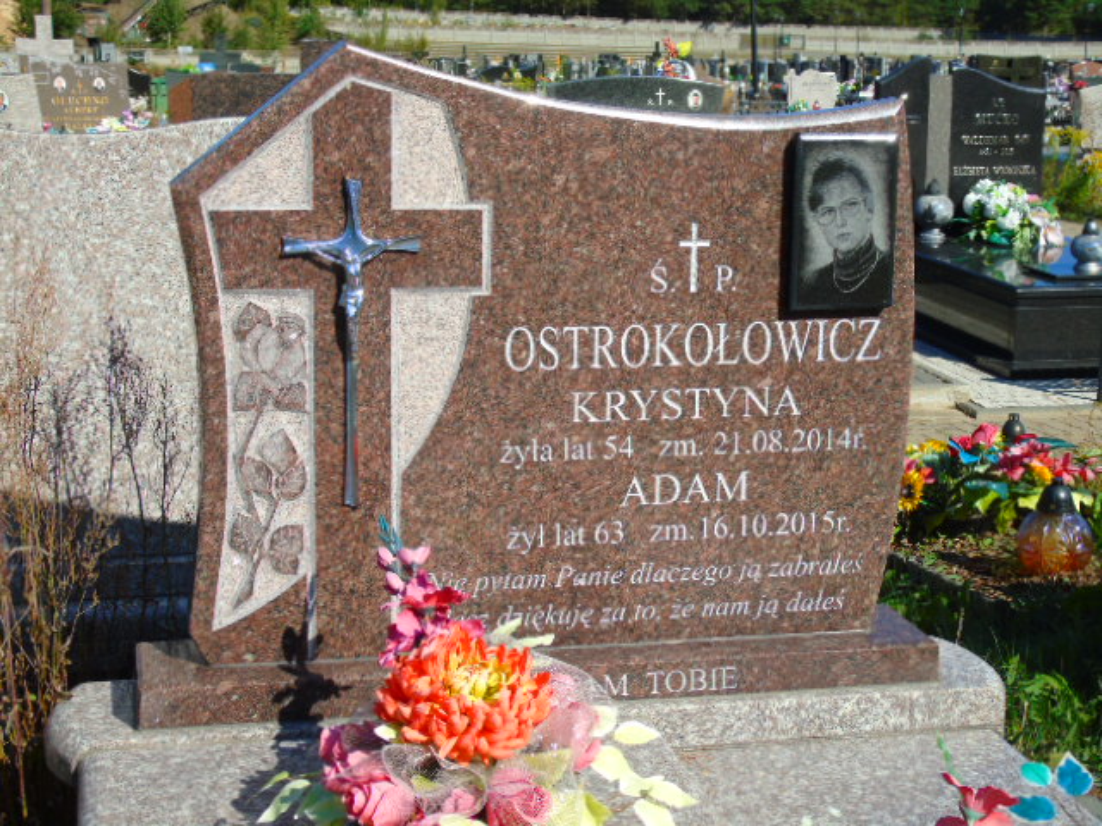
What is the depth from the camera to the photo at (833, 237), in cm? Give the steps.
Edges: (844, 135), (838, 318)
Physical size across the line of sight ≈ 28.8 cm
Size in the image = √((844 - 838)² + (318 - 135)²) = 183 px
Focal length ≈ 1970 px
Depth = focal length × physical size / size in the image = 1970 × 28.8 / 183 = 310.0 cm
